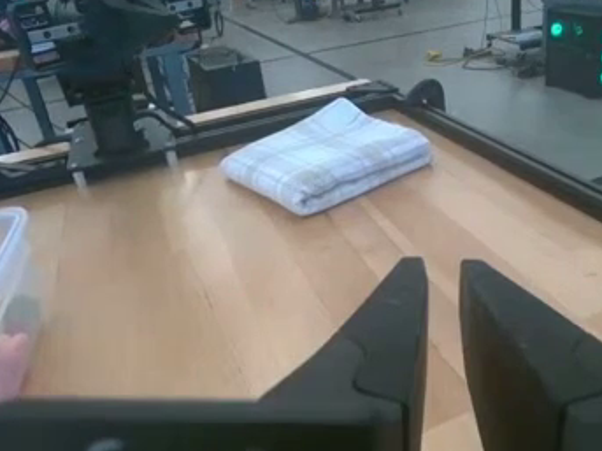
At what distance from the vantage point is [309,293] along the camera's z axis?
0.41 metres

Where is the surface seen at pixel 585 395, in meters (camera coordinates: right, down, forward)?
(0.029, 0.018, 0.056)

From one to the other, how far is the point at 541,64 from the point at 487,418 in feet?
13.67

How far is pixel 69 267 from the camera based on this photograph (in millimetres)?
500

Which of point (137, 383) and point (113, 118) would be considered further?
point (113, 118)

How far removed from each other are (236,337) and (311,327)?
0.05m

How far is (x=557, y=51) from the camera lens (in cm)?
336.2

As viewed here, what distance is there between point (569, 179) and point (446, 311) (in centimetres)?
20.5

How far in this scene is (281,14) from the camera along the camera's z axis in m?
5.05

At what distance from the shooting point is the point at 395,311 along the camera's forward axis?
0.269ft

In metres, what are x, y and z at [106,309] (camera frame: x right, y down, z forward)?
(-0.137, 0.060, 0.434)

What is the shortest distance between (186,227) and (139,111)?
9.69 inches

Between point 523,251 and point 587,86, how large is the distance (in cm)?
337.1

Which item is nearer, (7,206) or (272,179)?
(272,179)

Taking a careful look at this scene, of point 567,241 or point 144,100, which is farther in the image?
point 144,100

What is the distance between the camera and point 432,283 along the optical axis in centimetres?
39.8

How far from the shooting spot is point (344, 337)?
0.07 m

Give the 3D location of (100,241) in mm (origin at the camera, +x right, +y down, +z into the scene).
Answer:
(-174, 13, 534)

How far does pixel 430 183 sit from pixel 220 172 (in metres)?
0.23

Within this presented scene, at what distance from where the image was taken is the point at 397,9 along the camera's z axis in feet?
16.52

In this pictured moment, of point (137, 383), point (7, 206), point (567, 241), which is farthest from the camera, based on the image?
point (7, 206)

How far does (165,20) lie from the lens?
530 mm

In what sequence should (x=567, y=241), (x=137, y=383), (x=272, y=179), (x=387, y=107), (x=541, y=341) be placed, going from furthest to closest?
(x=387, y=107) → (x=272, y=179) → (x=567, y=241) → (x=137, y=383) → (x=541, y=341)
